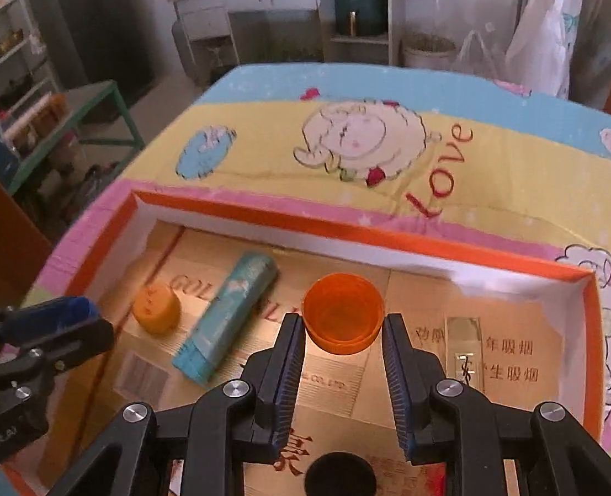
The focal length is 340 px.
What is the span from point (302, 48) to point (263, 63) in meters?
0.229

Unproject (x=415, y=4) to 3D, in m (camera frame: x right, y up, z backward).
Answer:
(0.542, 1.285, -1.383)

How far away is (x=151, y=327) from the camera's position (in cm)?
17.9

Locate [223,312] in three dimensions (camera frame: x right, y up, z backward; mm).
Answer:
(-43, -34, -172)

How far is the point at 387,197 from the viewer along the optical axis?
220 mm

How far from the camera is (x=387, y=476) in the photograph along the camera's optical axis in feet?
0.399

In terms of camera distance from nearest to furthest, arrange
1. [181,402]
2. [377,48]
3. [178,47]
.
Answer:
[181,402] < [377,48] < [178,47]

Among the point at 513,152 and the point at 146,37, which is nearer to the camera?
the point at 513,152

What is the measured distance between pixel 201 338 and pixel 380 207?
0.135m

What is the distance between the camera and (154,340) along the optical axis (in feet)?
0.595

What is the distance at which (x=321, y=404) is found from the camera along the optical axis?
14.7 cm

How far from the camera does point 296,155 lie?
26.3 cm

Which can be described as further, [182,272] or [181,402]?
[182,272]

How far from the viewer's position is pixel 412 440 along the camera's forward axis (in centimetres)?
6.5

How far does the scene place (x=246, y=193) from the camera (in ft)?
0.810

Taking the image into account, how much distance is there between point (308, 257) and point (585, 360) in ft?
0.529

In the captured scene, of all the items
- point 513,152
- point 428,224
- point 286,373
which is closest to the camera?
point 286,373

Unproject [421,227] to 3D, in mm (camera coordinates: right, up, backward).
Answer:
(72, 13, -202)

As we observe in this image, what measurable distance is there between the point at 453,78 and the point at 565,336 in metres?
0.294

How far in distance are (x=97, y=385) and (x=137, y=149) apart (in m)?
1.594

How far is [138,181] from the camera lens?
0.285m

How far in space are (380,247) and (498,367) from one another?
0.087m
